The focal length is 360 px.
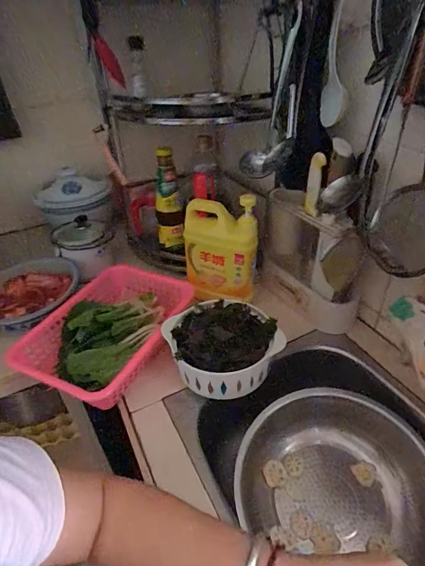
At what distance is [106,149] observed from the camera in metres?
0.925

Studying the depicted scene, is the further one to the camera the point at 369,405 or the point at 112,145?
the point at 112,145

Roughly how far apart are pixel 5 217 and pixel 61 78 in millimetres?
462

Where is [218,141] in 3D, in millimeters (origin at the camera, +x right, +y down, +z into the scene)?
(12, -300, 759)

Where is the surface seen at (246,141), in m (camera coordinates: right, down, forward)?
(0.072, -0.298, 0.753)

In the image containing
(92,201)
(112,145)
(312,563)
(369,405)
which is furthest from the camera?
(92,201)

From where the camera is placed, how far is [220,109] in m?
0.687

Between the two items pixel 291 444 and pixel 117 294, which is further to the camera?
pixel 117 294

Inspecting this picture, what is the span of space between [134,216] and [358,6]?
2.131 feet

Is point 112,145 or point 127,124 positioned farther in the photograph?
point 112,145

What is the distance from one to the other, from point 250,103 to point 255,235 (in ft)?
0.817

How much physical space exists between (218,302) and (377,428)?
34.5cm

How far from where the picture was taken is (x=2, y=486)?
251 mm

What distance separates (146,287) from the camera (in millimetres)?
756

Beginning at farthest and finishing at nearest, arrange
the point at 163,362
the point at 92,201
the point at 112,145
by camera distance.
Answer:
1. the point at 92,201
2. the point at 112,145
3. the point at 163,362

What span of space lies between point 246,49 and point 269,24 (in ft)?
0.620

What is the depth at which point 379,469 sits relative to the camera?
1.973ft

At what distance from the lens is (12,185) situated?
3.157 ft

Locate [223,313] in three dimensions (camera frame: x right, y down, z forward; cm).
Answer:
(1.8, 5.4, 62.4)

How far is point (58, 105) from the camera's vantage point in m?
0.836

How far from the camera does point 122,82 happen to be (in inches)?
29.05

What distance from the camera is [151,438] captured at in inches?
29.53

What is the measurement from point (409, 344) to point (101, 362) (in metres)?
0.469
